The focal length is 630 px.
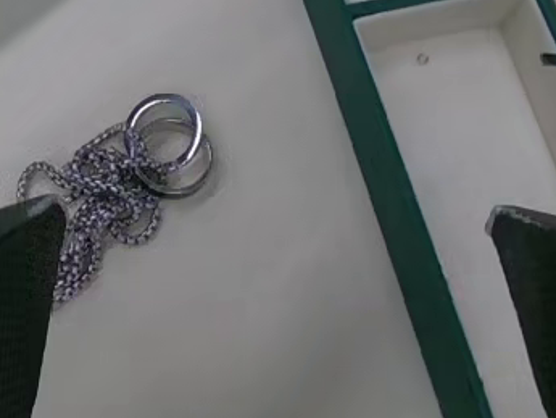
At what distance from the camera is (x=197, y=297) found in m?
0.152

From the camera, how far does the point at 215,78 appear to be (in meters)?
0.170

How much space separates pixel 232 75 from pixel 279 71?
0.013 metres

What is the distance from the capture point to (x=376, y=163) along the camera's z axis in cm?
15.4

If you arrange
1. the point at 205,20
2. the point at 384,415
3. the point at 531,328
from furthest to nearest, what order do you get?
the point at 205,20 → the point at 384,415 → the point at 531,328

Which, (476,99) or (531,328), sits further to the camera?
(476,99)

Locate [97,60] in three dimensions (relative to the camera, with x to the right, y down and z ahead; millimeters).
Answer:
(-50, -41, 169)

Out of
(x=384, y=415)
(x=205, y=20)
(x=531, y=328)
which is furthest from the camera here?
(x=205, y=20)

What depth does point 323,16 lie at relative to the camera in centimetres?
16.7

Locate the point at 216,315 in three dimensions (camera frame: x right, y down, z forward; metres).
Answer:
(-0.015, 0.025, 0.152)

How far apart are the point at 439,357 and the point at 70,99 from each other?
113 mm

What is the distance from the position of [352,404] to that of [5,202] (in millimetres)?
97

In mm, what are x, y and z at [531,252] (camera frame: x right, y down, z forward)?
(36, 6, 94)

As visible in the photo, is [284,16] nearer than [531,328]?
No

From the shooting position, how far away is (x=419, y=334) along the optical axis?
0.152 meters

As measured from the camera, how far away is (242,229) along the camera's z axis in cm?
15.7

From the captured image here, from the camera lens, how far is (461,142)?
6.56 inches

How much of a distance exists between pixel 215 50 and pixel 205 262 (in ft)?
0.198

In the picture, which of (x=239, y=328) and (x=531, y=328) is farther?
(x=239, y=328)

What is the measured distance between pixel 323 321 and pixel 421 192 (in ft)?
0.134

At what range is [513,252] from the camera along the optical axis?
100 mm

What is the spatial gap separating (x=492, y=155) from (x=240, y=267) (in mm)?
71

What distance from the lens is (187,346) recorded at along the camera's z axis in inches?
5.83
